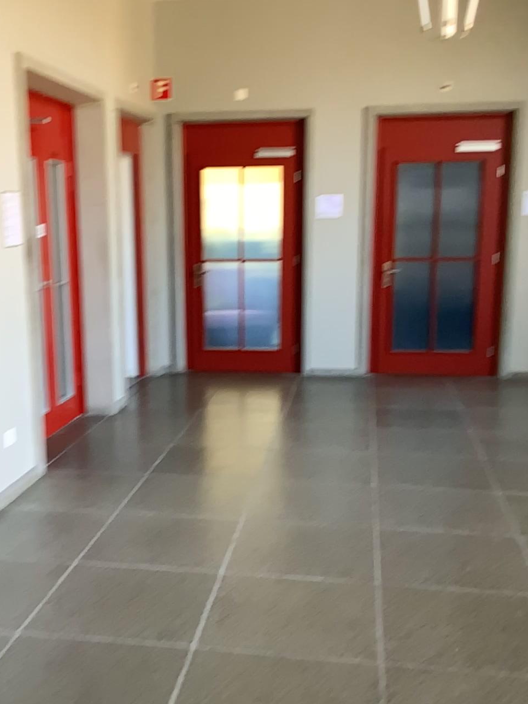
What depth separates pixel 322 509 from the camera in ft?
15.2

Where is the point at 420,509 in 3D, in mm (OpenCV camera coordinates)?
(825, 834, 4636)

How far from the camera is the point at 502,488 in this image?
493cm

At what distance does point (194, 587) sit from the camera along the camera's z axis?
368 cm

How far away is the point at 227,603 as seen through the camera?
3531mm

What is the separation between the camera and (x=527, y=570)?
3899 mm

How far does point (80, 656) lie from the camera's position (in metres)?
3.09

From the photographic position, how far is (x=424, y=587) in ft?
12.2

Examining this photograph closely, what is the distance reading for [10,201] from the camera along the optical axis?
4.86 m

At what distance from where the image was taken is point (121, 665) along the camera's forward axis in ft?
9.97

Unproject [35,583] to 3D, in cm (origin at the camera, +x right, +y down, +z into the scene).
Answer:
(-99, 100, 368)

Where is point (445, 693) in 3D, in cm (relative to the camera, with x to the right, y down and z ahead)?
(60, 114, 293)
